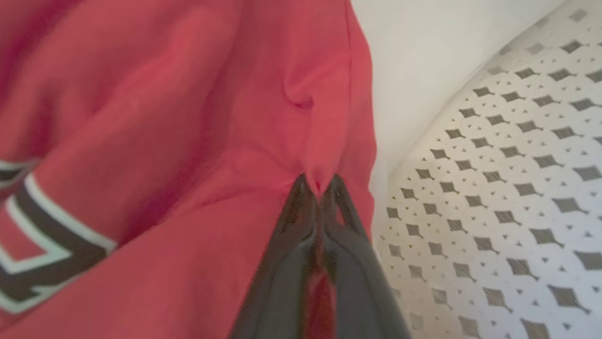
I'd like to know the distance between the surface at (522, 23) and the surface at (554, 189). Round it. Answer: Roughly 8 cm.
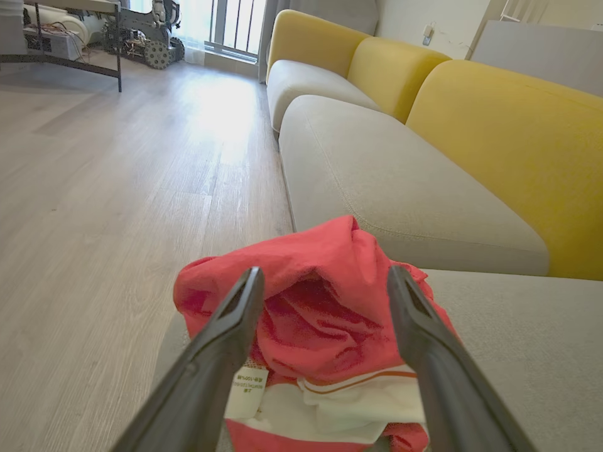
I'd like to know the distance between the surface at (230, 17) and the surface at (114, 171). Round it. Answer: Roughly 288 cm.
